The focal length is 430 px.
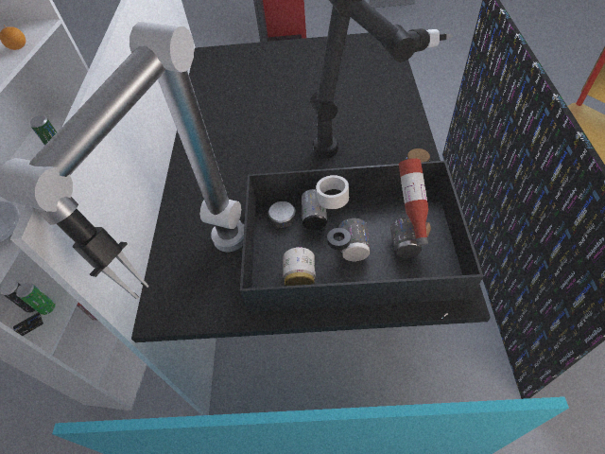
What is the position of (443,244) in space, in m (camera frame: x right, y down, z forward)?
(0.411, 0.051, 1.239)

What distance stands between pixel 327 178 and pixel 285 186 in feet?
0.494

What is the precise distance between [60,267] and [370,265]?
0.768 metres

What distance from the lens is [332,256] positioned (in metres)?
1.242

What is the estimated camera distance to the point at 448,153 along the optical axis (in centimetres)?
248.2

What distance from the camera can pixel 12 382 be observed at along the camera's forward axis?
1.952 metres

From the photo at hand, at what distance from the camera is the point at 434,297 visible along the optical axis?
1.120m

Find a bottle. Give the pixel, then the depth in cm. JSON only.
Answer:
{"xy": [415, 197], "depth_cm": 112.9}

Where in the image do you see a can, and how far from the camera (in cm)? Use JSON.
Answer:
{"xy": [313, 211], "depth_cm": 125.3}

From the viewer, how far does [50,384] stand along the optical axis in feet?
5.322

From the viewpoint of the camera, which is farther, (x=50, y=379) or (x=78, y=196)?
(x=50, y=379)

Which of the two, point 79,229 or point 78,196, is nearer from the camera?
point 79,229

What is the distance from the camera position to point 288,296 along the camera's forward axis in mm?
1094

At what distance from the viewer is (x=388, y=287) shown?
3.504 ft

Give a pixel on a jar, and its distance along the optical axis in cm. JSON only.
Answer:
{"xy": [405, 238], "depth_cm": 117.2}

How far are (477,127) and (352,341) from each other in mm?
1167

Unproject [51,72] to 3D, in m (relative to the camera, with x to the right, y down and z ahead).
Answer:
(-0.848, -0.522, 1.438)

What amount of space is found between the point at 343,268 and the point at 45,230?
2.420ft

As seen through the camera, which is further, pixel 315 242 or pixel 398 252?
pixel 315 242

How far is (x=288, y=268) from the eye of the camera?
113.8cm
